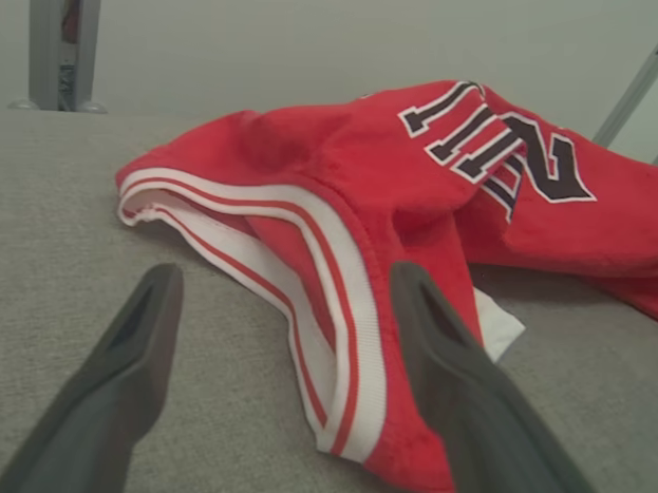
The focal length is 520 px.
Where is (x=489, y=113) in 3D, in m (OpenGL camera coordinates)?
(0.074, 0.062, -0.245)

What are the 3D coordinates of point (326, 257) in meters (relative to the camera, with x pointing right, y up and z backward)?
(-0.001, -0.004, -0.190)

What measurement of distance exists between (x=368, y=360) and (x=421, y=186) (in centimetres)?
7.6

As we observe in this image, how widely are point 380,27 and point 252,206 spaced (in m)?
0.572

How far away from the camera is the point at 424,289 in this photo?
0.095 m

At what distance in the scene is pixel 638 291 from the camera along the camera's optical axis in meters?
0.338

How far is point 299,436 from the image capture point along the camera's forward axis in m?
0.179

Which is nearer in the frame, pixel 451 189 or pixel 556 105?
pixel 451 189

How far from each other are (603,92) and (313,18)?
0.624m

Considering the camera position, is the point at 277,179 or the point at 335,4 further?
the point at 335,4

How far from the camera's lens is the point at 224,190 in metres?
0.233

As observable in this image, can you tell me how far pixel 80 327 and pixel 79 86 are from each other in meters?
0.507

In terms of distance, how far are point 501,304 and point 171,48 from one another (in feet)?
1.659

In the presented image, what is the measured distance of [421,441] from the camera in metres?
0.167

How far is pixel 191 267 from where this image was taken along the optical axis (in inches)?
8.91

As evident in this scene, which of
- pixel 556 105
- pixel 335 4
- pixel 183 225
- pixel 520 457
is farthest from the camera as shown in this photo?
pixel 556 105

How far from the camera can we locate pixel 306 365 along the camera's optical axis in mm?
196

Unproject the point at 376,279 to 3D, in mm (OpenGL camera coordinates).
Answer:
(17, -11, -185)

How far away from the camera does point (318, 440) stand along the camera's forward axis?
17.5 cm

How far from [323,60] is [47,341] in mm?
612

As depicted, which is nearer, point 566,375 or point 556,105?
point 566,375

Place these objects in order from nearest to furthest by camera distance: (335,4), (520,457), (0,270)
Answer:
(520,457)
(0,270)
(335,4)

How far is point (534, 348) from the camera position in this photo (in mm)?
264
